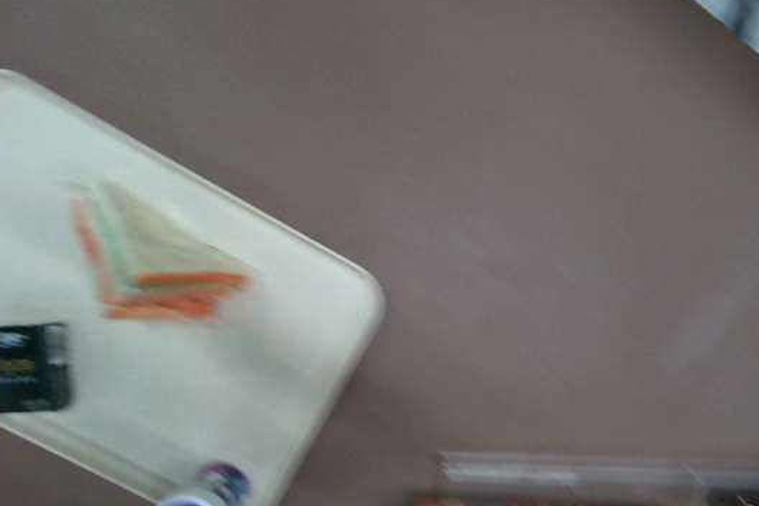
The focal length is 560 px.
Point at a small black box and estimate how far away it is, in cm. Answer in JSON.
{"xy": [28, 355], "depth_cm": 44.7}
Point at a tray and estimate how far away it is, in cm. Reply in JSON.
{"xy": [174, 396], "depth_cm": 47.6}
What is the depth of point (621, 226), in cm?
49.3
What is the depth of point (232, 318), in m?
0.475
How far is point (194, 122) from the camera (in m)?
0.462
